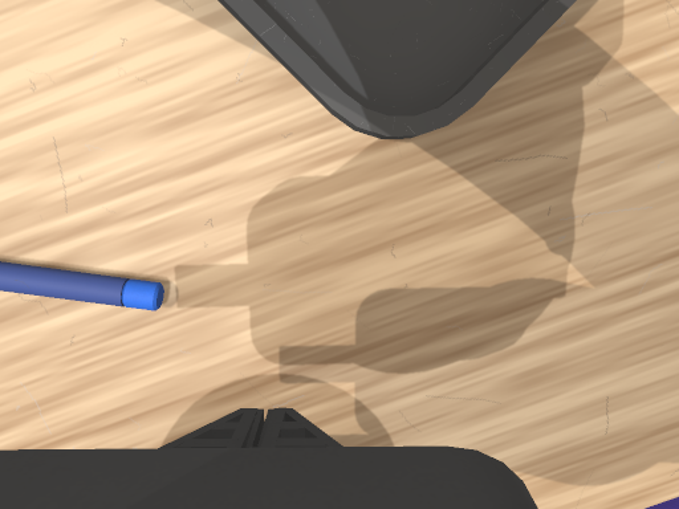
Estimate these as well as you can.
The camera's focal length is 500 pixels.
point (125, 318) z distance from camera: 19 cm
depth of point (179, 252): 18 cm
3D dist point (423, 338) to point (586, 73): 11 cm
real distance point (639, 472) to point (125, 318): 21 cm
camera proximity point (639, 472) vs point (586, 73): point (586, 73)
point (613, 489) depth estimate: 21 cm
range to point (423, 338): 19 cm
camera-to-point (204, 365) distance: 19 cm
